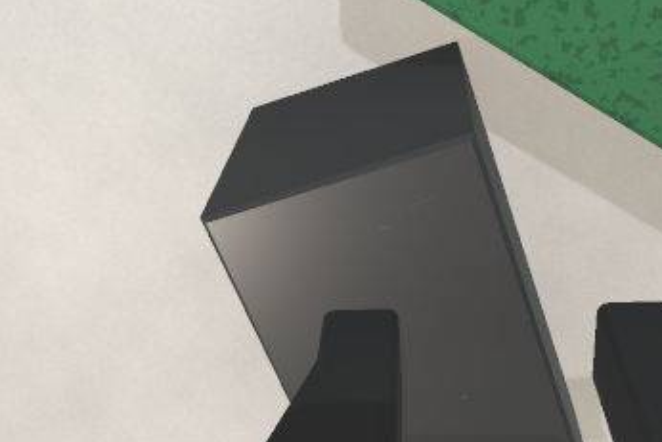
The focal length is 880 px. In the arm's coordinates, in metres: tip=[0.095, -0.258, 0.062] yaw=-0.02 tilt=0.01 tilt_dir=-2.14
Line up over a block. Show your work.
Block: at (473, 353)
Going straight down, the gripper lands at: (492, 316)
Error right in the image ≈ -0.003 m
Error up in the image ≈ -0.006 m
Image right, in the arm's axes = (cos(yaw), sin(yaw)) = (cos(-0.02), sin(-0.02)) = (1.000, -0.020)
Image up, in the arm's axes = (-sin(yaw), cos(yaw)) = (0.020, 1.000)
Move = error right × image right + error up × image up = -0.003 × (1.000, -0.020) + (-0.006) × (0.020, 1.000) = (-0.003, -0.006) m
Goal = tip + move = (0.095, -0.258) + (-0.003, -0.006) = (0.092, -0.264) m
Distance to move = √((-0.003)² + (-0.006)²) = 0.007 m
Lined up already (within 0.02 m)? 0.007 < 0.02, so yes
